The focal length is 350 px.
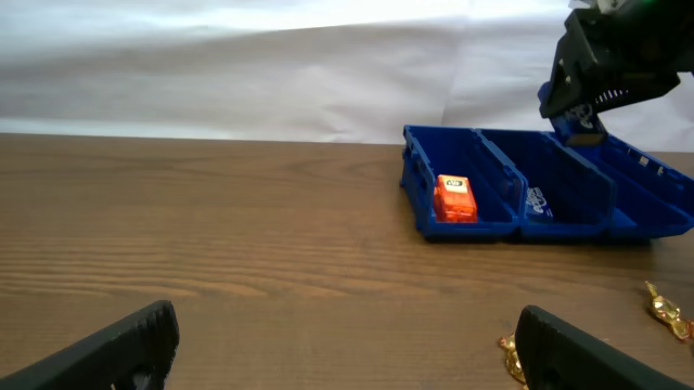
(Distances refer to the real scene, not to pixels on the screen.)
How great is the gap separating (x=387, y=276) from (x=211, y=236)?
0.195 metres

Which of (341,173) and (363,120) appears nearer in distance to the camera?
(341,173)

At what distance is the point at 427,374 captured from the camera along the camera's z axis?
0.862 ft

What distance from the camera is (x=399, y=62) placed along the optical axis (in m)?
0.547

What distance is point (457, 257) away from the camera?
37.8 cm

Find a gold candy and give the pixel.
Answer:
(510,352)

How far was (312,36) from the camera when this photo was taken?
526 mm

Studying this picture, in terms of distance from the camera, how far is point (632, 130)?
635 millimetres

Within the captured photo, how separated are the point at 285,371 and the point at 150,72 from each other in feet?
1.661

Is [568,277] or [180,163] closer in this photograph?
[568,277]

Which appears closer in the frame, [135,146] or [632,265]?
[632,265]

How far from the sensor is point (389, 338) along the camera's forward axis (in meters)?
0.287

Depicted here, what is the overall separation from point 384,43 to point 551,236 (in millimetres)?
354

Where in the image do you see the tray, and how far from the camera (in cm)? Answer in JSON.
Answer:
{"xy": [466, 230], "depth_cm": 37.3}

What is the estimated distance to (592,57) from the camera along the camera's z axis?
10.98 inches

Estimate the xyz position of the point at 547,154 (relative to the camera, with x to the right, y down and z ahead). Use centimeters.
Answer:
(27.7, -5.6, 46.6)

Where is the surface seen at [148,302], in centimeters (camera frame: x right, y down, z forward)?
(-16.8, 9.4, 30.6)

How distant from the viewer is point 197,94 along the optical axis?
1.869ft

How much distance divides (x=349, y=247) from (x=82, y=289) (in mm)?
254
